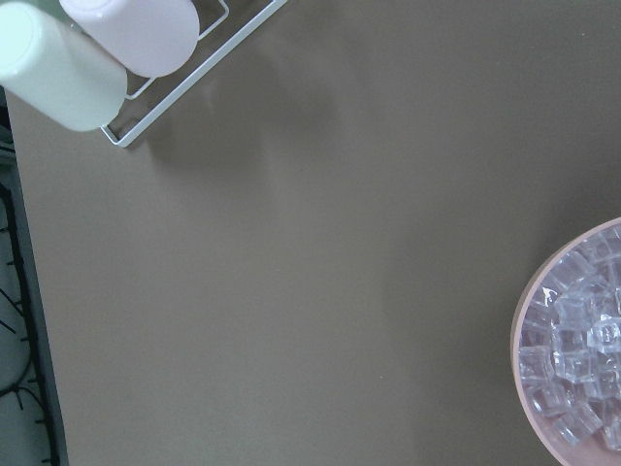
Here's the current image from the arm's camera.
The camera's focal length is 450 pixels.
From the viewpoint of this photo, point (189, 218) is 0.451 m away.
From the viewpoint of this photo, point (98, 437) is 0.463 m away.
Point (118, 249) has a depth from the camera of 0.463 m.
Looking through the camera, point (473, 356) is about 0.403 m away.
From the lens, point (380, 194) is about 0.419 m away.
